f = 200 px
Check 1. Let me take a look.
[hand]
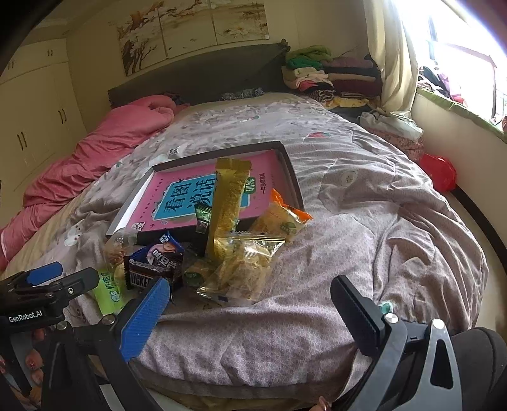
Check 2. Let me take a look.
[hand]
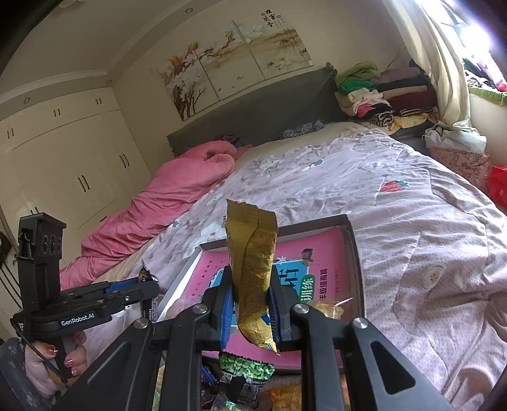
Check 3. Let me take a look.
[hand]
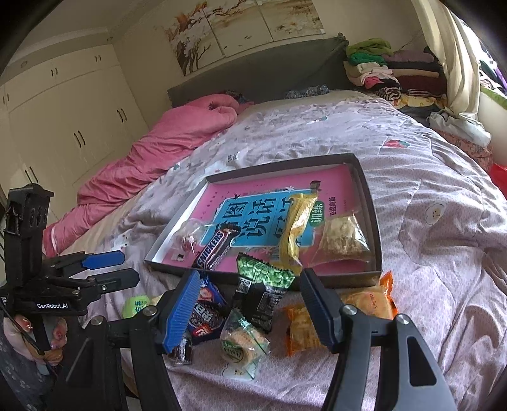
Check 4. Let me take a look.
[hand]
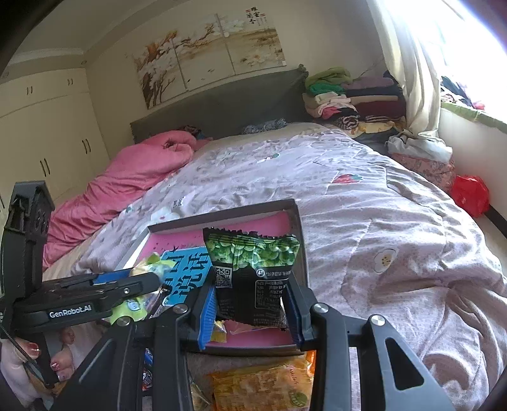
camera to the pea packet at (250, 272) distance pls 0.096 m
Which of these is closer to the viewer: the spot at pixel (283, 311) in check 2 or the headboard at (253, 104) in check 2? the spot at pixel (283, 311) in check 2
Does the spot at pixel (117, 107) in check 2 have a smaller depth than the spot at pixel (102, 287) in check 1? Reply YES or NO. NO
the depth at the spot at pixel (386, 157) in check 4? 0.446 m
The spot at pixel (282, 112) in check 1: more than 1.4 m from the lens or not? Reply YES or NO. NO
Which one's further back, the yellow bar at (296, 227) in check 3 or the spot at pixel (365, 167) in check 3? the spot at pixel (365, 167) in check 3
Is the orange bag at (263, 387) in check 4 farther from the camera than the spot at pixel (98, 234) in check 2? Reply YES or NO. NO
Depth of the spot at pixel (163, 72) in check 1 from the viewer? 1.555 m
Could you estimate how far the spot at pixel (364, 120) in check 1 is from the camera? 1.181 m
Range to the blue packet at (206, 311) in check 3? 0.181 m
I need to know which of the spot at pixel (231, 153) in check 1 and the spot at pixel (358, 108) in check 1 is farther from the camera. the spot at pixel (358, 108) in check 1
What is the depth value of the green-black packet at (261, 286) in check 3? 0.152 m
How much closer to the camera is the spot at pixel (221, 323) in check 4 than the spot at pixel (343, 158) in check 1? 0.174 m
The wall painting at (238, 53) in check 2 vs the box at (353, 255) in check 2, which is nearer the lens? the box
